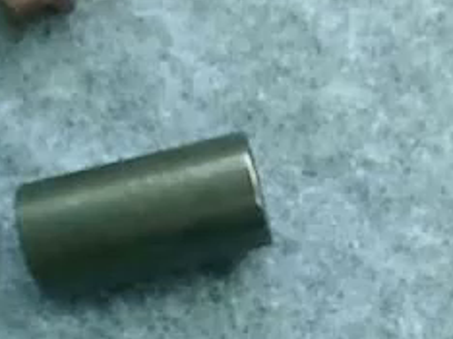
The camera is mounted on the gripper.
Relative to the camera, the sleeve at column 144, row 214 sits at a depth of 127 mm.
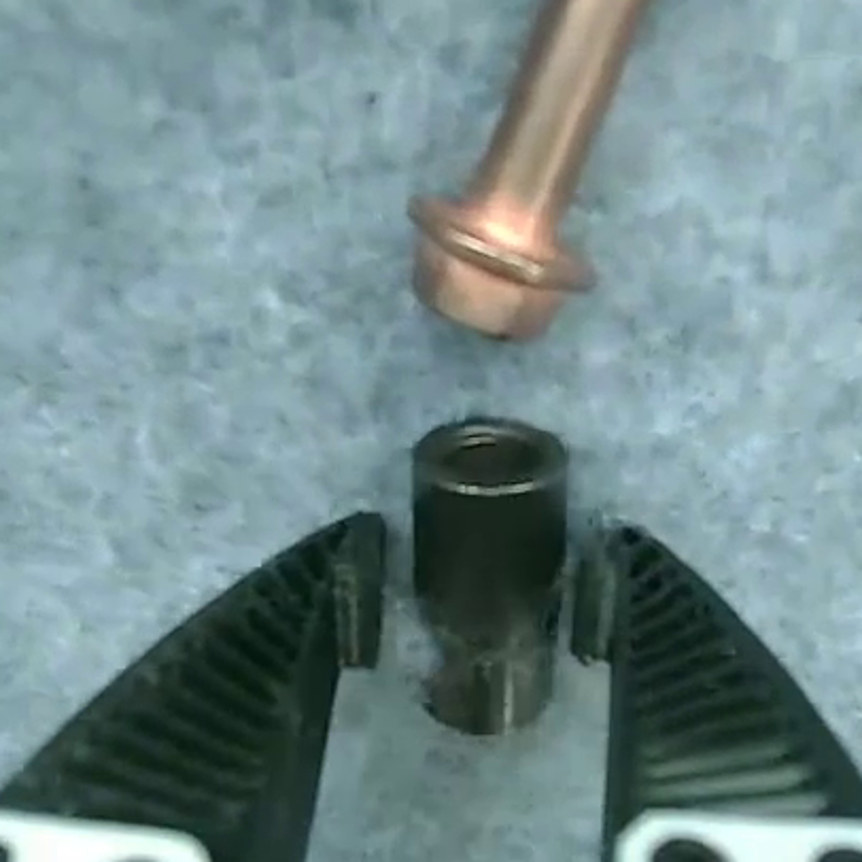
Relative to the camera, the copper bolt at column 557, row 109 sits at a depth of 94 mm.
